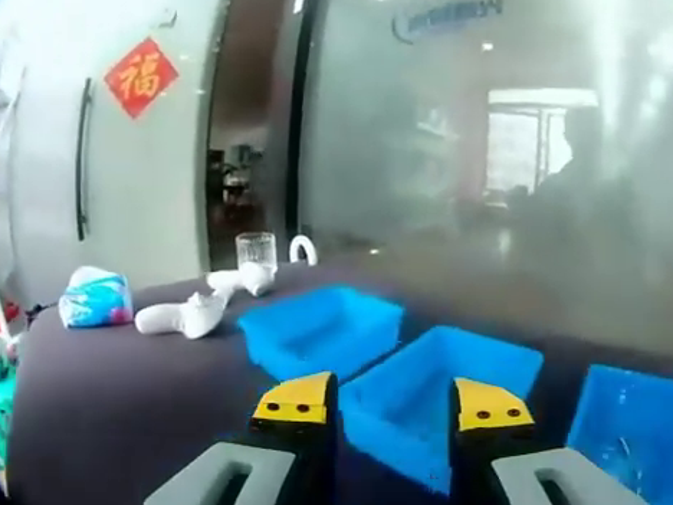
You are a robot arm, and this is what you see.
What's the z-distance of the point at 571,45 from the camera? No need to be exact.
It's about 26 centimeters away.
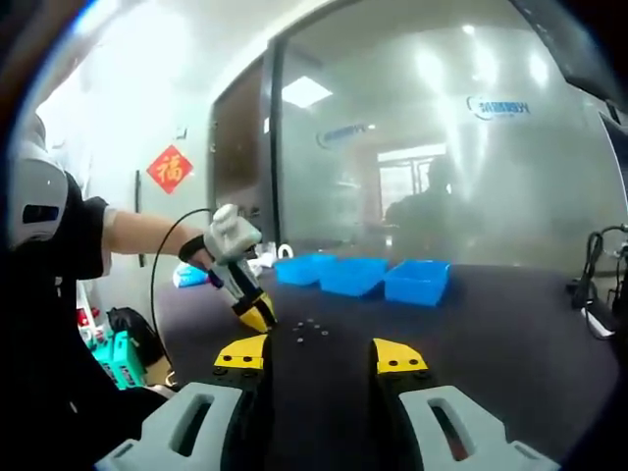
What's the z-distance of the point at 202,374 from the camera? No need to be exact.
It's about 18 centimeters away.
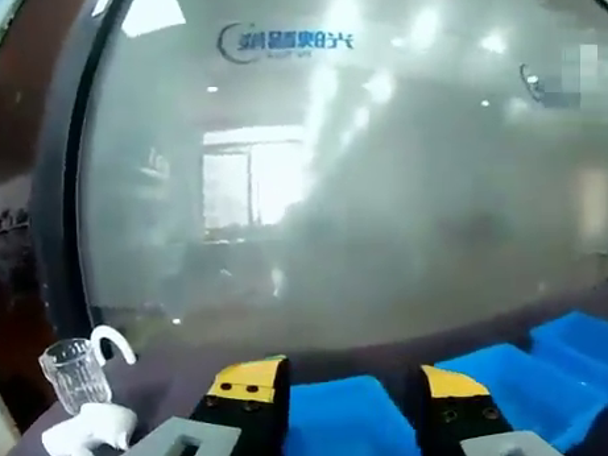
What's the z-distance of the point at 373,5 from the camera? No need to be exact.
It's about 41 centimeters away.
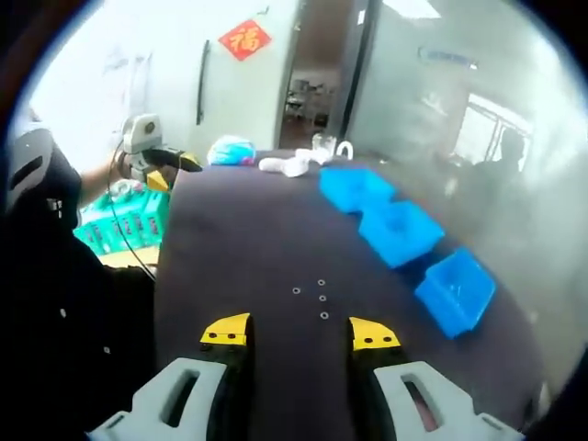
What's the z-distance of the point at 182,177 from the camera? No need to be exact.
It's about 44 centimeters away.
